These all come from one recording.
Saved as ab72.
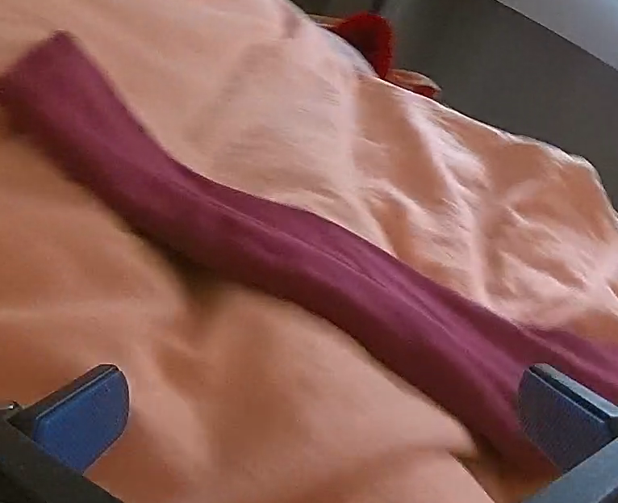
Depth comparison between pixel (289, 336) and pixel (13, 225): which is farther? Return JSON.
{"result": "pixel (289, 336)"}
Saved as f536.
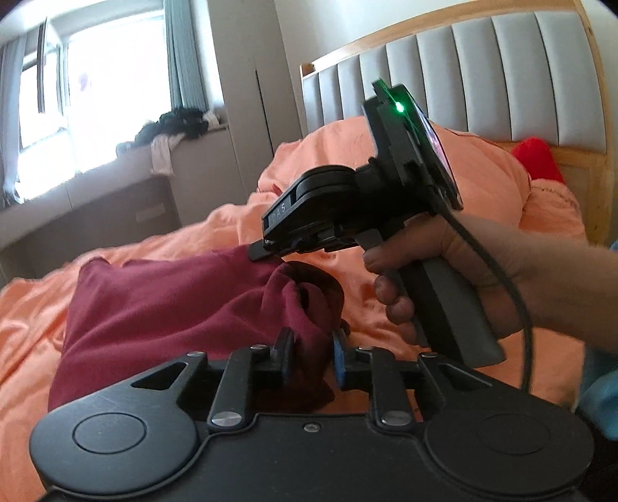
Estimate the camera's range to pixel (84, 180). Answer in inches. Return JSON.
{"result_in": 50.5}
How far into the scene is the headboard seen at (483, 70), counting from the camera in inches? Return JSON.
{"result_in": 24.8}
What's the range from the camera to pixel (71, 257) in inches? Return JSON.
{"result_in": 66.8}
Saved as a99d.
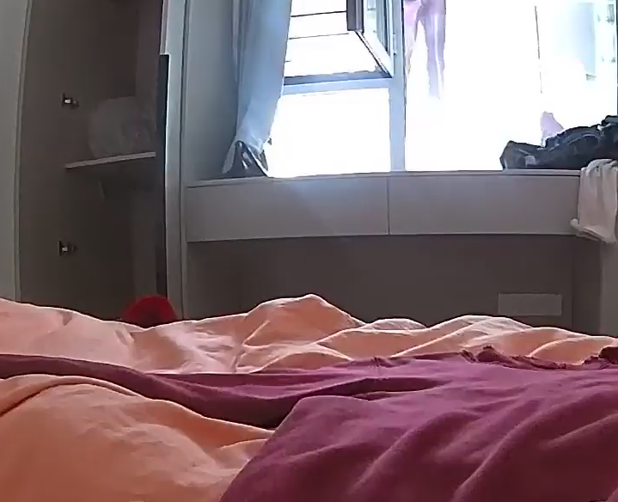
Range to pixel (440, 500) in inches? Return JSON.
{"result_in": 9.7}
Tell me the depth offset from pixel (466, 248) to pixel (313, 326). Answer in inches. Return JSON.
{"result_in": -62.1}
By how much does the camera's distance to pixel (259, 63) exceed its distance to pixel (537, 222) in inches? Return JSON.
{"result_in": 24.9}
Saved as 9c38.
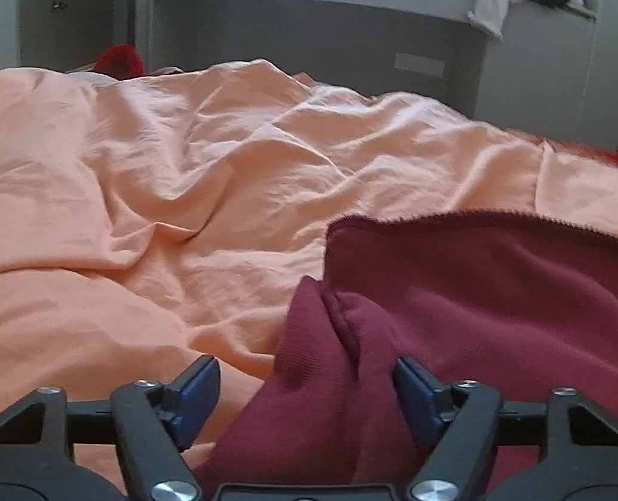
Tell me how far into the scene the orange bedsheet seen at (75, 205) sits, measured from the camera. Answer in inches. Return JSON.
{"result_in": 12.4}
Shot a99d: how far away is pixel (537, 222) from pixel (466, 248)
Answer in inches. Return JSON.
{"result_in": 22.4}
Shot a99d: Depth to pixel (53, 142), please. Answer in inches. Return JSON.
{"result_in": 90.8}
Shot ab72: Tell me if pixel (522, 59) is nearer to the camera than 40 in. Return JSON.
{"result": false}
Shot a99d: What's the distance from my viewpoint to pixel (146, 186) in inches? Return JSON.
{"result_in": 105.7}
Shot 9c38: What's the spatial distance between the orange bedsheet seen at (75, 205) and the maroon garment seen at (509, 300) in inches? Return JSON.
{"result_in": 12.2}
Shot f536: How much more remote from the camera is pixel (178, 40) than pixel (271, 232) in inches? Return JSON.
{"result_in": 55.9}
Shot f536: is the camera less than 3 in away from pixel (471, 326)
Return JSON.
{"result": false}
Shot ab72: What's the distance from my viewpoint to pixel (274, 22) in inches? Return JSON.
{"result_in": 28.8}
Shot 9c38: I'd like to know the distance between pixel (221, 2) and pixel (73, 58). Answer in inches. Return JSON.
{"result_in": 31.5}
